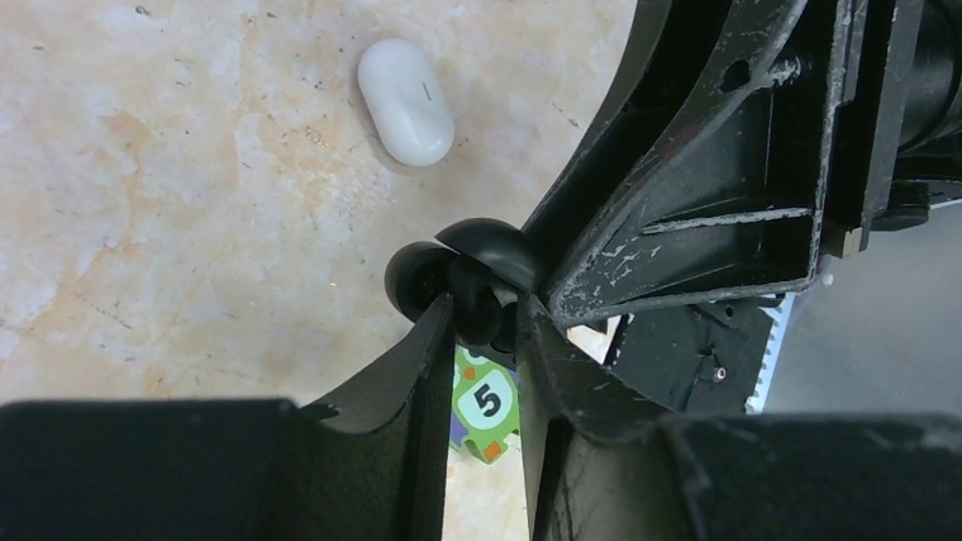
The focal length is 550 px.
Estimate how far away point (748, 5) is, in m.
0.14
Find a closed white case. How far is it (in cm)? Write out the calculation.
Pixel: (405, 100)
Edge pixels: (382, 41), (430, 164)
Size in the image = √((430 − 382)² + (164 − 41)²) = 132 px
Actual size ≈ 6.7 cm
Depth = focal length × actual size / size in the image = 550 × 6.7 / 132 = 27.9 cm
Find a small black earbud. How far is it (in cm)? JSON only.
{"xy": [479, 303], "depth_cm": 15.5}
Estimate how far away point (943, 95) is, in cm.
16.5
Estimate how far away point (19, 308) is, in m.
0.22
